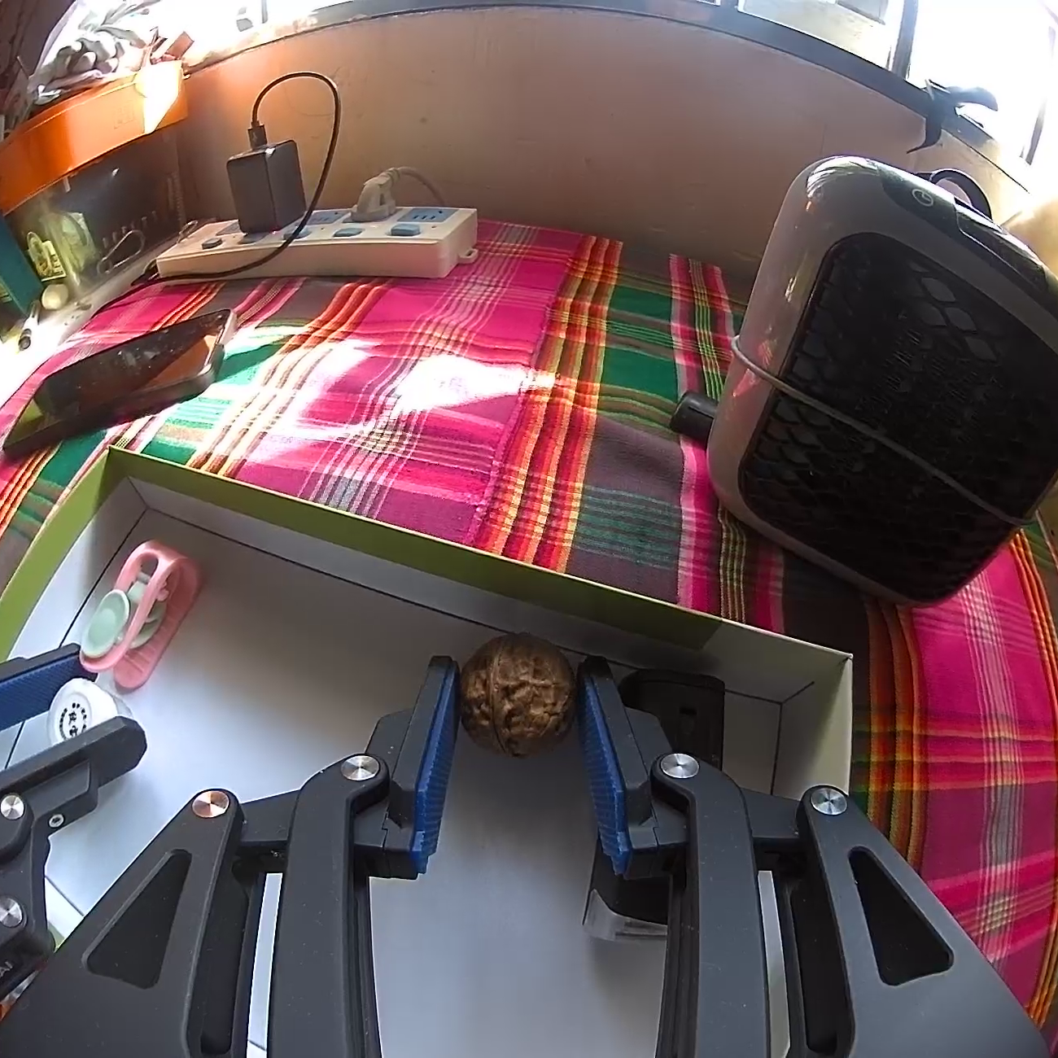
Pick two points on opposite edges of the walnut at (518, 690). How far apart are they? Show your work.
Real span ≈ 2.9 cm
Edges: (518, 633), (518, 756)
Span in the image = 756 - 633 = 123 px
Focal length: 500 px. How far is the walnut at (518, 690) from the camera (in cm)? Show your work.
Depth = focal length * real span / span in the image = 500 * 2.9 / 123 = 11.8 cm
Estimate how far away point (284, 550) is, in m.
0.14
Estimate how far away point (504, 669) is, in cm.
11.0
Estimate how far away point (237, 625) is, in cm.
13.6
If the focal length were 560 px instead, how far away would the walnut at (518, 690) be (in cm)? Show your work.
Depth = focal length * real span / span in the image = 560 * 2.9 / 123 = 13.2 cm
